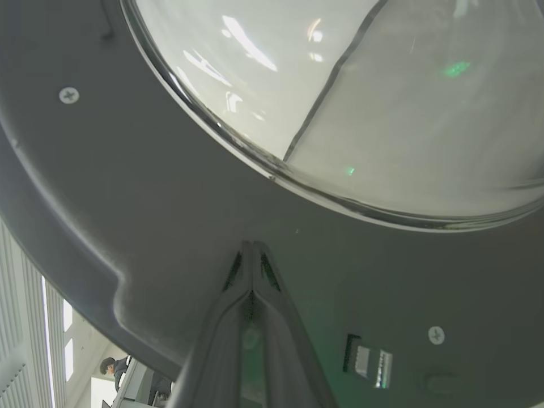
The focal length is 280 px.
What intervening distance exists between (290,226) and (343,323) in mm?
38

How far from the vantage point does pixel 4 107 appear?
3.40 inches

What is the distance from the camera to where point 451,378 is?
98 mm

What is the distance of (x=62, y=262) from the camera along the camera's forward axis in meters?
0.077

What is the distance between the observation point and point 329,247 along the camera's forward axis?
0.363 ft

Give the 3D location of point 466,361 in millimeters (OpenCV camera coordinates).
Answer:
(67, 54, 101)

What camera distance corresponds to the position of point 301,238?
0.361 ft

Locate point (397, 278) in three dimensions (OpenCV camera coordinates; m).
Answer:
(0.047, 0.028, 0.110)

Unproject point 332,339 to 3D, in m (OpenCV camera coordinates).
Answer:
(0.020, 0.045, 0.097)

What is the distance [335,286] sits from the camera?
0.103 meters

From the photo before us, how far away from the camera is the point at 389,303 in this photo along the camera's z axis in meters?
0.103

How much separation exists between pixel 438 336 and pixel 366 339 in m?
0.027

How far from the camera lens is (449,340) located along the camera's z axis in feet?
0.335

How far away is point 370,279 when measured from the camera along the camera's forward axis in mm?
107
